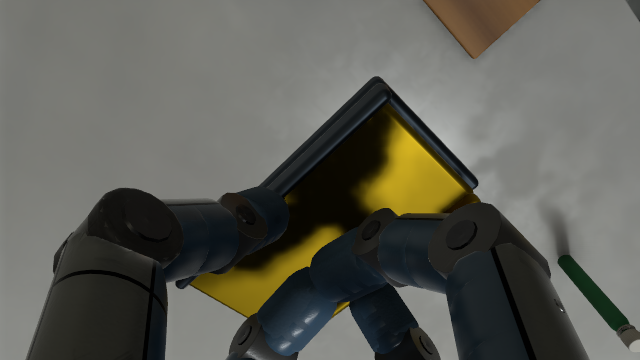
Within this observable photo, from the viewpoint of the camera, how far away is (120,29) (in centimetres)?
36.3

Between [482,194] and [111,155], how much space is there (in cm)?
37.2

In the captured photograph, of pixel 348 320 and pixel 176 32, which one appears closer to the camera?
pixel 176 32

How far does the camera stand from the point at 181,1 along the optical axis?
354mm

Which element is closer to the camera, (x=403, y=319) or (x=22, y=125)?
(x=403, y=319)

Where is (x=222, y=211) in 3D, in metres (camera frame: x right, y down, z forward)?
(-0.020, 0.007, 0.089)

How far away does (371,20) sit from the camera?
36.1 cm

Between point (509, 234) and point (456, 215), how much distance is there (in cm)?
1.1

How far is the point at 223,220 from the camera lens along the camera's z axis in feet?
0.283

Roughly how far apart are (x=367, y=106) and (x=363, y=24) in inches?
11.00

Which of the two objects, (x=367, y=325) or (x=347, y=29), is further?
(x=347, y=29)

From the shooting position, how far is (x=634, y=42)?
0.371m

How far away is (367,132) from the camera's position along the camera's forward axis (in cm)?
11.3

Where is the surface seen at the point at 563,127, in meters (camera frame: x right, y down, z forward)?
(0.231, -0.050, 0.404)

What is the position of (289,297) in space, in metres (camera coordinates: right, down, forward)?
(-0.008, 0.030, 0.108)

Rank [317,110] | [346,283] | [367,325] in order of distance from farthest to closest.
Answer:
[317,110] > [367,325] > [346,283]

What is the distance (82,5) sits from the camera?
13.95 inches

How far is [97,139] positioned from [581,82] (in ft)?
1.486

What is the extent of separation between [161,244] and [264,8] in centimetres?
32.8

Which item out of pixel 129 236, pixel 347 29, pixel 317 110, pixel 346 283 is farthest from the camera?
pixel 317 110

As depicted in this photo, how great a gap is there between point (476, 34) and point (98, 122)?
1.145 ft

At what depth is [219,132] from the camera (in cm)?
40.4

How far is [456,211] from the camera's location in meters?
0.078
